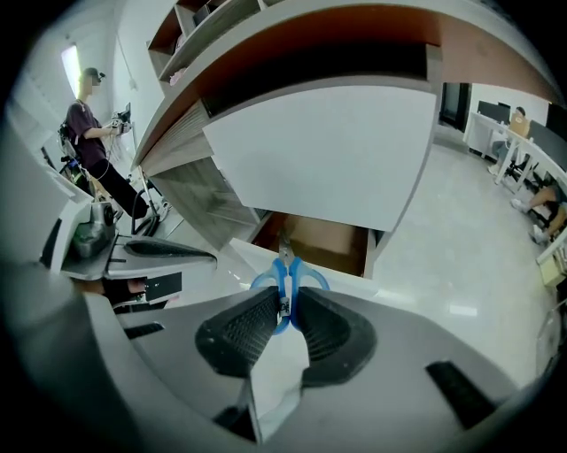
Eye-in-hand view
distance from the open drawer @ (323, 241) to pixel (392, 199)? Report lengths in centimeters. About 17 centimeters
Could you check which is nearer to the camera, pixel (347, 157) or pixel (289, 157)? Pixel (347, 157)
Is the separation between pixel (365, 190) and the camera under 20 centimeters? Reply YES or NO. YES
